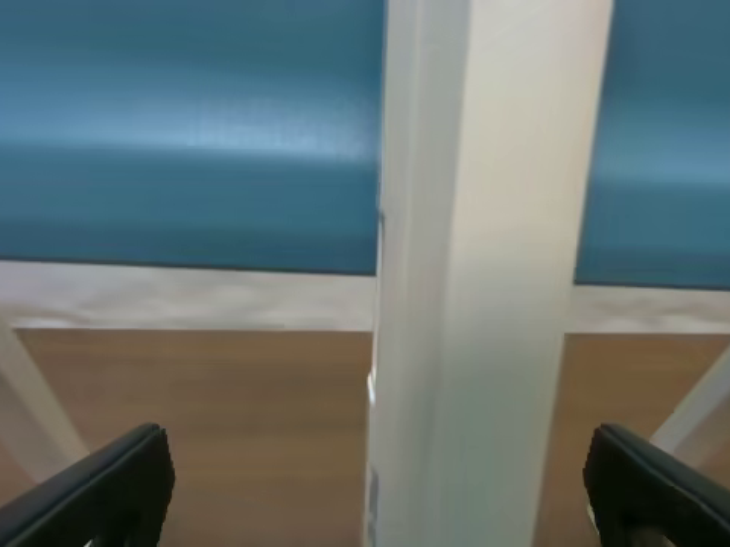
[INFO] measured depth of the spot at (297, 339): 0.43 m
[INFO] the spot at (297, 339) → the spot at (60, 304) length: 0.19 m
[INFO] depth at the spot at (101, 424): 0.33 m
[INFO] the spot at (46, 324) depth estimate: 0.41 m
[INFO] the spot at (9, 84) camera distance: 0.10 m
[INFO] closer: the spot at (60, 304) or the spot at (35, 134): the spot at (35, 134)
[INFO] the spot at (78, 170) depth estimate: 0.10 m
